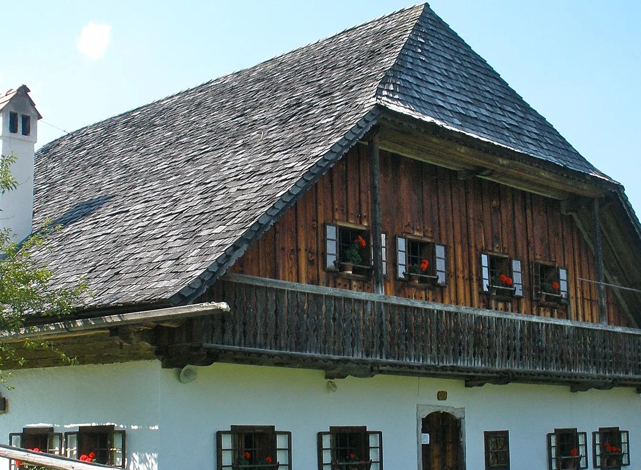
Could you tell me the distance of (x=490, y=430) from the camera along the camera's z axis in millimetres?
14556

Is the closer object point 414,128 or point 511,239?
point 414,128

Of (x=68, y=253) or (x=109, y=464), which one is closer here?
(x=109, y=464)

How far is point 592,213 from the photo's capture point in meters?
15.7

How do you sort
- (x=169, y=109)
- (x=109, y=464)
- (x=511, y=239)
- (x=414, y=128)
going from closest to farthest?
(x=109, y=464)
(x=414, y=128)
(x=511, y=239)
(x=169, y=109)

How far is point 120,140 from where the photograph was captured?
708 inches

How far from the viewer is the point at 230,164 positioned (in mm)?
12601

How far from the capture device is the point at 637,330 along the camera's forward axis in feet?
54.0

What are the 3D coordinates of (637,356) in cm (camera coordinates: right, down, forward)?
(563, 216, 1643)

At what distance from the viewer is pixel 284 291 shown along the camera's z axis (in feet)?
35.9

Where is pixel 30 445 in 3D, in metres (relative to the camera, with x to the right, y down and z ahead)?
(-3.79, 2.75, 11.80)

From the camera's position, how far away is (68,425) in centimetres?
1123

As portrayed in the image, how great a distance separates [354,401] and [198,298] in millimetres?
3590

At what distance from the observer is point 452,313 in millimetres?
13051

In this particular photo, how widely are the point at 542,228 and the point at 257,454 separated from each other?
22.7ft

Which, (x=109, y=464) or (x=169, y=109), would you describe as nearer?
(x=109, y=464)

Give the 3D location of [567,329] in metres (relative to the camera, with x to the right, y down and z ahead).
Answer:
(4.01, 1.54, 15.02)

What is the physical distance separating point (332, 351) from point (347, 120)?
2.93m

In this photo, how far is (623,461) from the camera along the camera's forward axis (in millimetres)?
17167

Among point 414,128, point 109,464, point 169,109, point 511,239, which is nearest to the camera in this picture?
point 109,464

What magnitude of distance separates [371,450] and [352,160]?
3986mm

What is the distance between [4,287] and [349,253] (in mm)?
4575

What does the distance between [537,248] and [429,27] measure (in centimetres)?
410
